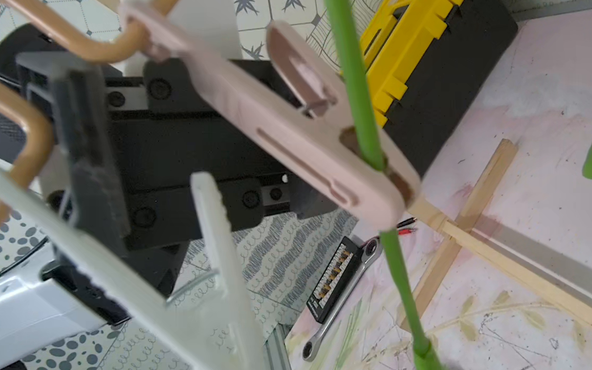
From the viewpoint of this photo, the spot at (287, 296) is 77 centimeters away.
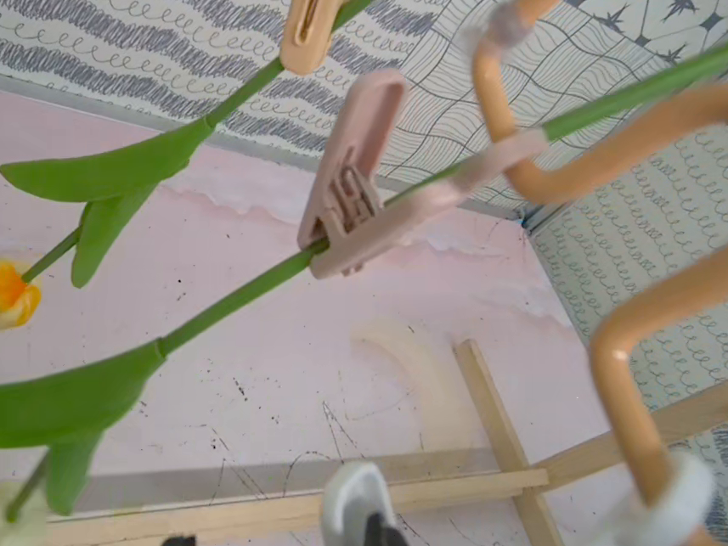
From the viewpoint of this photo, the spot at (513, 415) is 64 centimeters away.
